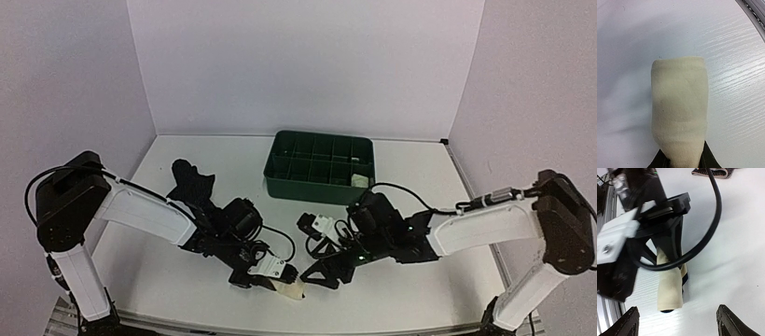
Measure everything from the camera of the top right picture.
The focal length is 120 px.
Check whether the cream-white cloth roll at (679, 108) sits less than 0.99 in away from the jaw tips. Nope
